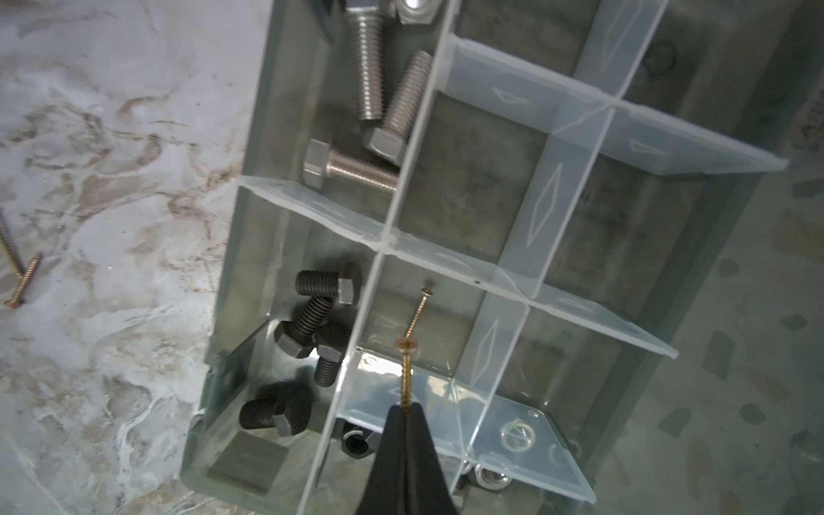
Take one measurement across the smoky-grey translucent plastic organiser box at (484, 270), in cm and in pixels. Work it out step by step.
Real size ≈ 16.0 cm
Endpoints: (484, 45), (484, 467)
Apparent size = 467 - 45 = 422 px
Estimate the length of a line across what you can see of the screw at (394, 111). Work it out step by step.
Real size ≈ 5.0 cm
Endpoints: (380, 156), (415, 52)
Apparent size = √((415 - 380)² + (156 - 52)²) = 110 px
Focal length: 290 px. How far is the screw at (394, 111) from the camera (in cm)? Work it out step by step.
Distance = focal length · real size / apparent size = 290 · 5.0 / 110 = 13.2 cm
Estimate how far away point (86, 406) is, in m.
0.20
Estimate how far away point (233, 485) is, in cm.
15.6
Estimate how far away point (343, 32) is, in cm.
14.9
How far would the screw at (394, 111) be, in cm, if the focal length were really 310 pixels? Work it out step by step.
Distance = focal length · real size / apparent size = 310 · 5.0 / 110 = 14.1 cm
